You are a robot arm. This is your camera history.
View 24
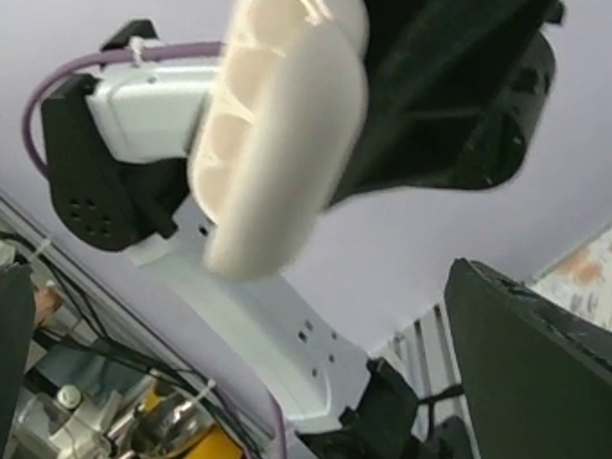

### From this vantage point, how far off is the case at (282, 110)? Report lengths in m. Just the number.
0.14

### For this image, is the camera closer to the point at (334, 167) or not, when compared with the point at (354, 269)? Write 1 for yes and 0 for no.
1

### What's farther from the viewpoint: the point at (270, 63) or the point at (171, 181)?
point at (171, 181)

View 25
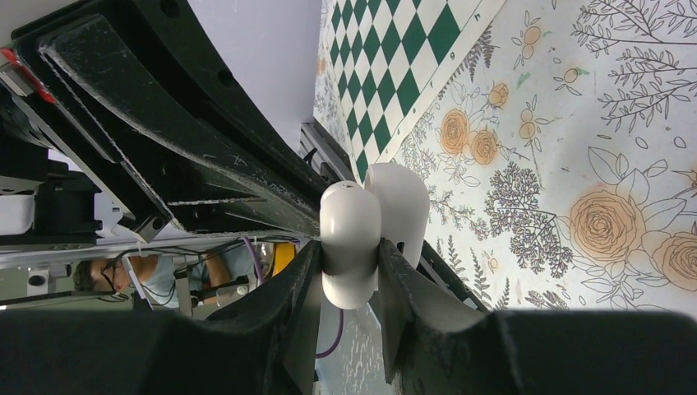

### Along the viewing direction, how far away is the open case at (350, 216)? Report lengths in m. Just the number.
0.13

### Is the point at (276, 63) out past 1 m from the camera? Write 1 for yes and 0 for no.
0

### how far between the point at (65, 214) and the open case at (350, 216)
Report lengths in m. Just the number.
0.23

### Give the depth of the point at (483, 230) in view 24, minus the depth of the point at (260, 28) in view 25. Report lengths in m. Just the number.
0.16

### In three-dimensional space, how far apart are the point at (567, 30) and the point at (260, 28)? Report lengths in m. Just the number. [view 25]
0.65

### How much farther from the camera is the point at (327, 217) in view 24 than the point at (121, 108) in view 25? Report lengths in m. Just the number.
0.76

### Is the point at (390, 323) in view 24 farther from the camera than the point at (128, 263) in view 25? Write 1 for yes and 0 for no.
1

